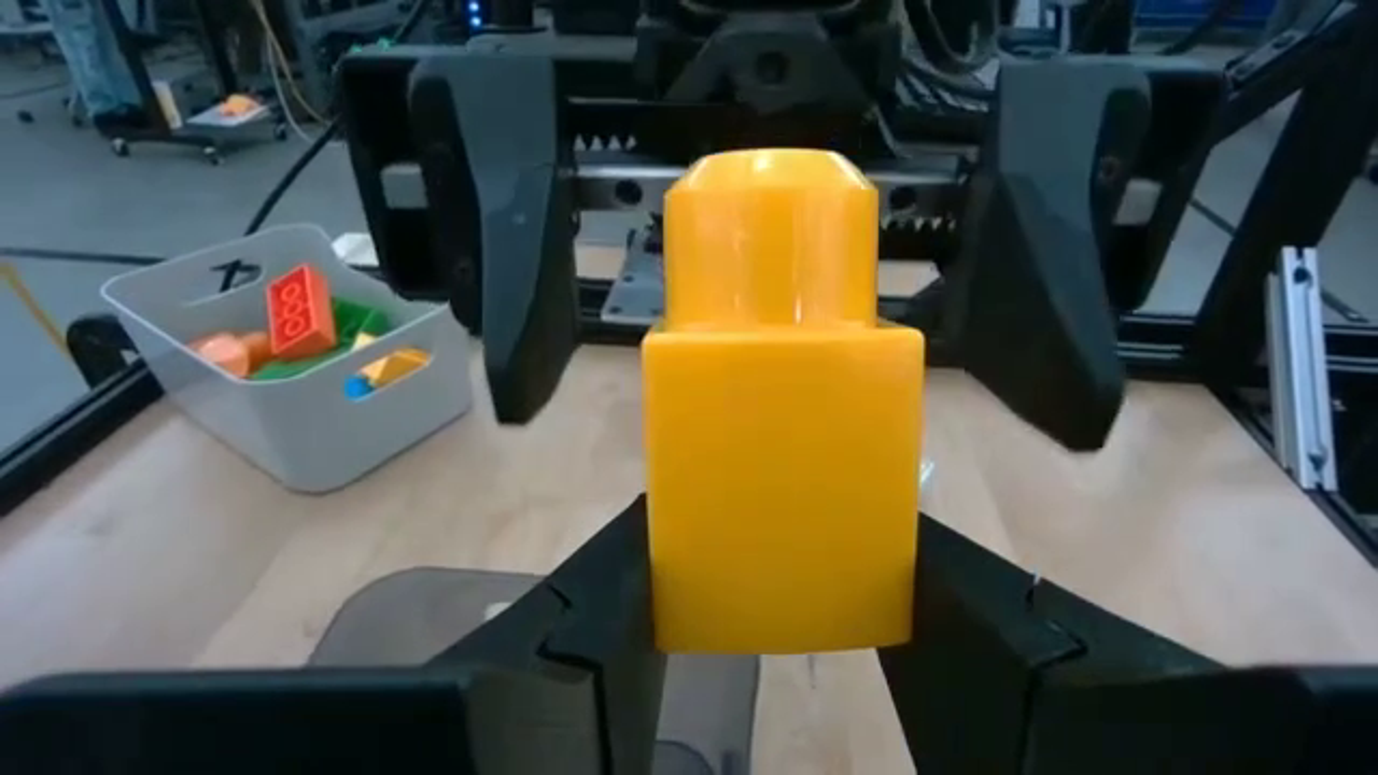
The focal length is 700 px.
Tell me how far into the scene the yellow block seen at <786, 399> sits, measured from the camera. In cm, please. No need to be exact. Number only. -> 8
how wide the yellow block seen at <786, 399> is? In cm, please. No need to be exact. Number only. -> 3
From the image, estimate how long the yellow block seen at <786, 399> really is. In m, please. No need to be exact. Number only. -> 0.06
